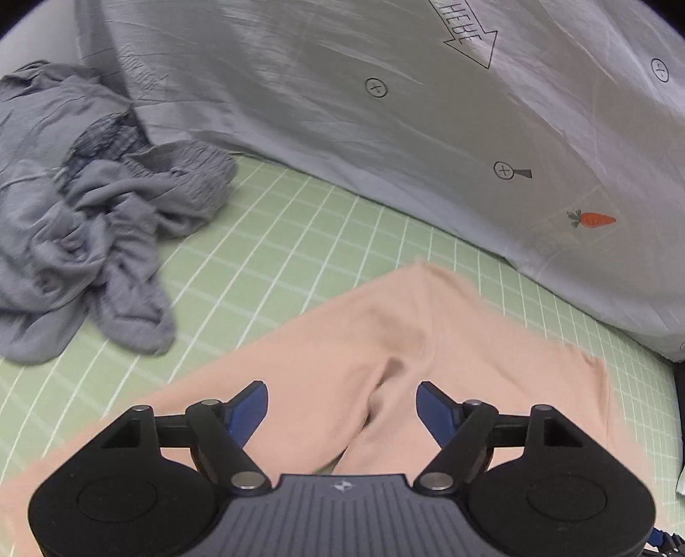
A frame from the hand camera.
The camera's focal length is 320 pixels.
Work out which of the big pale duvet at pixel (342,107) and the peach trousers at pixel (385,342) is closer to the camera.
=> The peach trousers.
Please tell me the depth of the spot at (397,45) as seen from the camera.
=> 261 millimeters.
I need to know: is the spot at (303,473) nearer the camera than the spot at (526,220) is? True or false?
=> True.
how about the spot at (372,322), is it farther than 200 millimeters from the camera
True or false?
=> True.
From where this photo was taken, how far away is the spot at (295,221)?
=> 376 millimeters.
